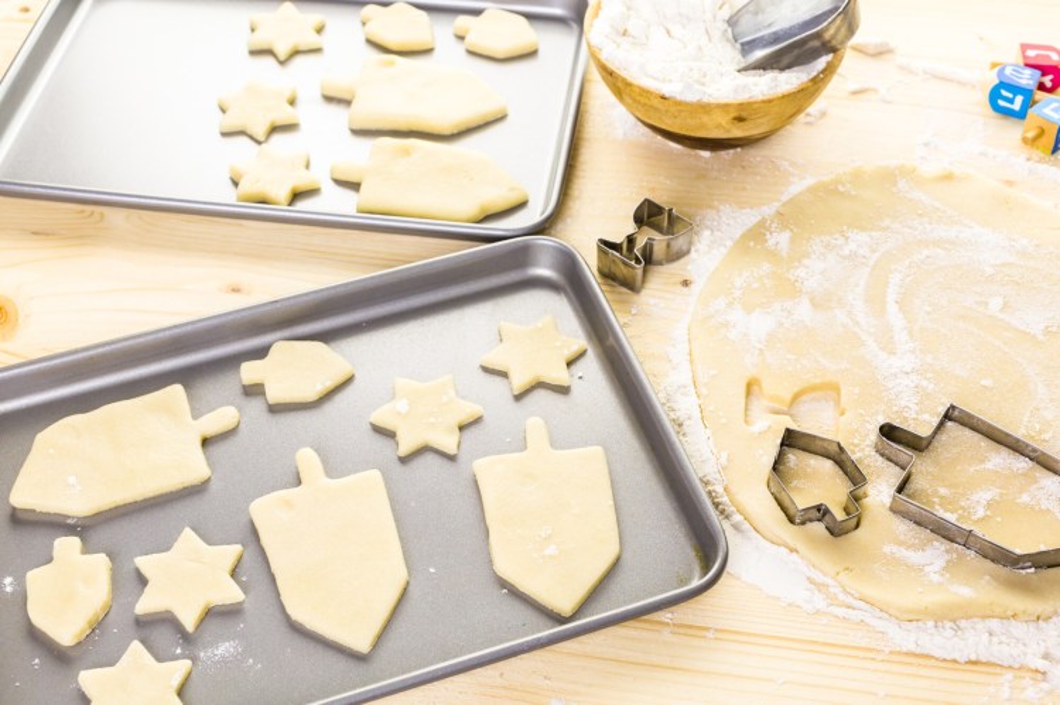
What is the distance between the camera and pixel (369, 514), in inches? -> 29.8
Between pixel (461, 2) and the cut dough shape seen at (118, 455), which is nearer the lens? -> cut dough shape seen at (118, 455)
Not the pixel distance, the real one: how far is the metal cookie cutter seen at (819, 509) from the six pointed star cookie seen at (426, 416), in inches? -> 7.8
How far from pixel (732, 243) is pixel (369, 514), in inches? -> 10.3
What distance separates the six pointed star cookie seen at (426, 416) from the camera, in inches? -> 31.4
